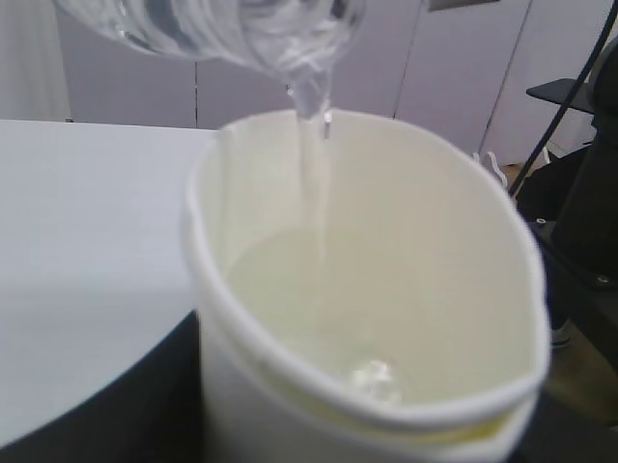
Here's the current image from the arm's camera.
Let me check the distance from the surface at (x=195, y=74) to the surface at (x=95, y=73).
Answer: Approximately 28.3 centimeters
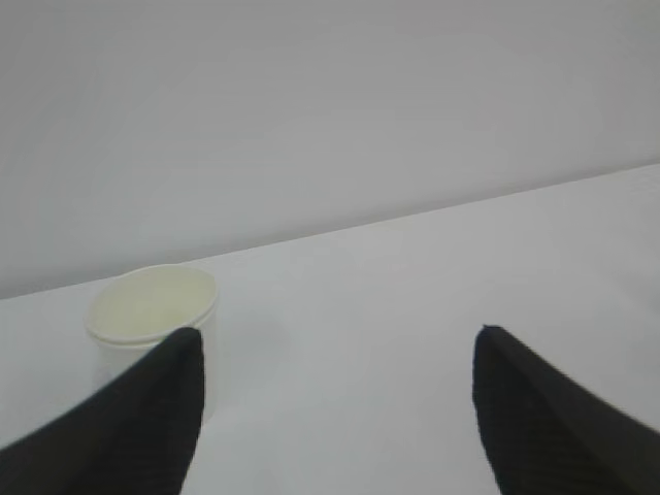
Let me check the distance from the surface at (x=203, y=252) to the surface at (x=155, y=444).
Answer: Approximately 43.8 centimeters
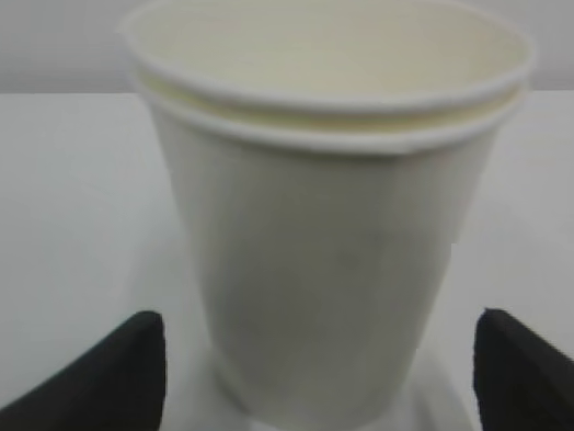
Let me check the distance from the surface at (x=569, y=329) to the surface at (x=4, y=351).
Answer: Approximately 15.7 centimeters
